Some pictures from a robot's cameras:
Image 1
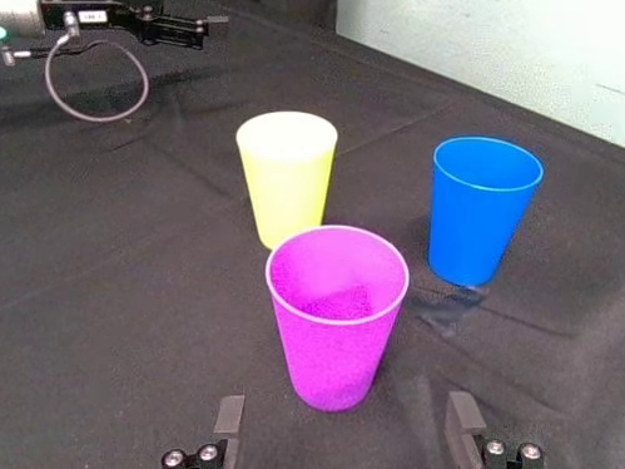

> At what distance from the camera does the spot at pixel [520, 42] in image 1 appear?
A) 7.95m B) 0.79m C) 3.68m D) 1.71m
B
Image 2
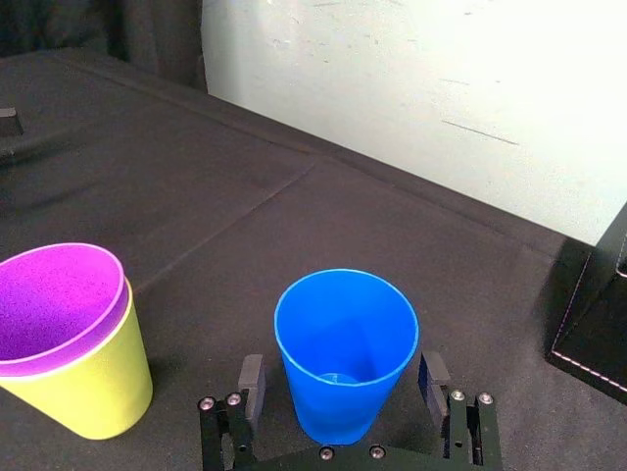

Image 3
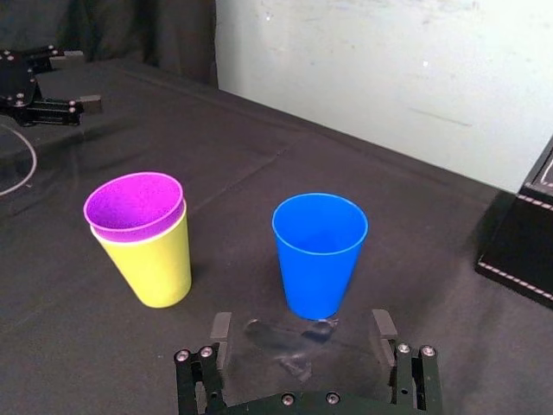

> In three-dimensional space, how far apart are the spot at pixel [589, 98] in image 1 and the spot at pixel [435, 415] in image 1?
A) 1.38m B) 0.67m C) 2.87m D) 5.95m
B
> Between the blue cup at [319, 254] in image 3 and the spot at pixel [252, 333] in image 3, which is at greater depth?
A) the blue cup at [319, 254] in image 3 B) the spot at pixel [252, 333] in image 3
B
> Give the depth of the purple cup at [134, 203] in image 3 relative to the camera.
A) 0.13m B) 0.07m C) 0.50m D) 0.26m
D
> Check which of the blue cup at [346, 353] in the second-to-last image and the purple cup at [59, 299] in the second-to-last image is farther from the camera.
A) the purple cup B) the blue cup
B
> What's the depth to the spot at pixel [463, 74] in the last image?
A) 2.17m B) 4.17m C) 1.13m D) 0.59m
D
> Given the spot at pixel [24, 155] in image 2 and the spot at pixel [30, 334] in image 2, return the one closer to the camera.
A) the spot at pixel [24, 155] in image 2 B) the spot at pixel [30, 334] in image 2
B
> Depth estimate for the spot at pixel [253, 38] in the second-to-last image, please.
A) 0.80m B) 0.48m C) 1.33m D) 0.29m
A
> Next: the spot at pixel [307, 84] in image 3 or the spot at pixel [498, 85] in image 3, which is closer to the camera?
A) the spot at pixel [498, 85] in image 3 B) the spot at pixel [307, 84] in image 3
A
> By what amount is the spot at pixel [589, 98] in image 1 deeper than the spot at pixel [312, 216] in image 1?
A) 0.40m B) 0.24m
A
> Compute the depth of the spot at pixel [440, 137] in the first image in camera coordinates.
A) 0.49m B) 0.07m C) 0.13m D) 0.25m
A
